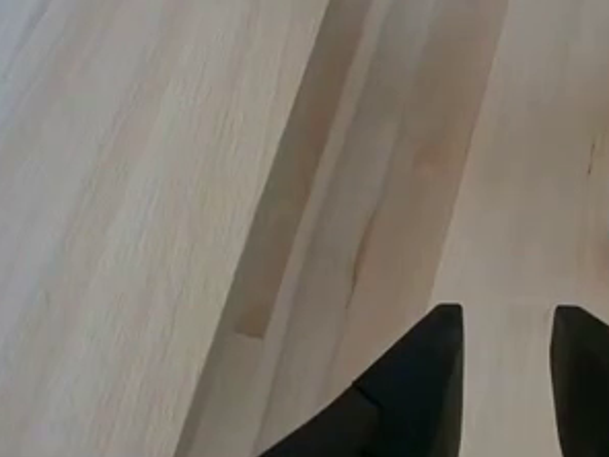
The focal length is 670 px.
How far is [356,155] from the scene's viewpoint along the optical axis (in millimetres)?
433

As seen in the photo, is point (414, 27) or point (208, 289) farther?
point (414, 27)

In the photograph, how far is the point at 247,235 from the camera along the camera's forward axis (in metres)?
0.27

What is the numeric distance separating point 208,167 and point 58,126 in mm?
78

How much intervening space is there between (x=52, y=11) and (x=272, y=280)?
0.614 ft

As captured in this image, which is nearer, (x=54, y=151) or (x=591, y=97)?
(x=54, y=151)

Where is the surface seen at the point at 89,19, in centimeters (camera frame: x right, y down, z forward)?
(-9.6, -9.6, 33.3)

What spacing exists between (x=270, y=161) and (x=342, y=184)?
15.8cm

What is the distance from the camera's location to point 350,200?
0.43 m

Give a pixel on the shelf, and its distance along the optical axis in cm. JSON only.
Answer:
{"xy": [114, 136], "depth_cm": 30.9}

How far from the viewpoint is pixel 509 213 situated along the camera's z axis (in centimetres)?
38.5

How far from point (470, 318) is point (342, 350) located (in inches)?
3.08

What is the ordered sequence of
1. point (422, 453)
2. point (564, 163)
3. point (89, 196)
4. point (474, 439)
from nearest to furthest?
point (422, 453) → point (89, 196) → point (474, 439) → point (564, 163)

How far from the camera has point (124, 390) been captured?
269 mm

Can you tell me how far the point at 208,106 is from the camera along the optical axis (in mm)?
297

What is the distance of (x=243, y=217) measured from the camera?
27.4 cm

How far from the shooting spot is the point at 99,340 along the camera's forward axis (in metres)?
0.28

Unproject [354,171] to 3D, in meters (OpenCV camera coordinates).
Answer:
(0.033, -0.036, 0.430)
